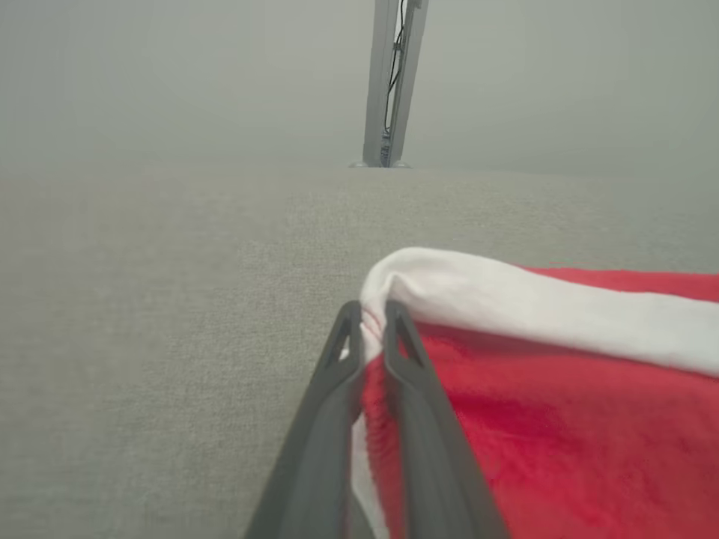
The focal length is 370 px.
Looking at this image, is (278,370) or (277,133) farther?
(277,133)

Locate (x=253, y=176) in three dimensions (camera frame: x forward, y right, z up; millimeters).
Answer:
(318, -89, 79)

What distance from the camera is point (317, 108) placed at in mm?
592

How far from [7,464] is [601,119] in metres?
0.84

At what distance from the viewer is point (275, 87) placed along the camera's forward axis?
56.8 centimetres

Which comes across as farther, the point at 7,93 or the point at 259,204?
the point at 7,93

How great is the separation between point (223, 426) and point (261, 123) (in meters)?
0.55

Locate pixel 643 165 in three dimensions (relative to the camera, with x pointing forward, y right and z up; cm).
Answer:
(70.0, 57.6, 21.2)

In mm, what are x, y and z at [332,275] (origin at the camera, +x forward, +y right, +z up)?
(222, -16, -3)

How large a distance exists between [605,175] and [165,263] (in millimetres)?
808

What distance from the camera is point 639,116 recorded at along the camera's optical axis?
636mm

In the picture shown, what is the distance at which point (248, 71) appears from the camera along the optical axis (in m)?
0.55

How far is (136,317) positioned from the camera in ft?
0.62

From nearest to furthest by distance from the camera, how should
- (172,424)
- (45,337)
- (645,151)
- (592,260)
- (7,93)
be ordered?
1. (172,424)
2. (45,337)
3. (592,260)
4. (7,93)
5. (645,151)

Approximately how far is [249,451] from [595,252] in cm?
26.9

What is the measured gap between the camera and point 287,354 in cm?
17.8

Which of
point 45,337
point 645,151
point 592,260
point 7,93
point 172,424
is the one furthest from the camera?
point 645,151

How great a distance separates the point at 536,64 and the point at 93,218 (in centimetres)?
63.7

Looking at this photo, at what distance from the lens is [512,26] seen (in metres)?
0.54

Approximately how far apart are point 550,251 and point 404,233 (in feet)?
0.36

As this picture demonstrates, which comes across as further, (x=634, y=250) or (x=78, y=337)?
(x=634, y=250)

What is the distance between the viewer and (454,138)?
25.47 inches

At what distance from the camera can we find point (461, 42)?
1.808 feet
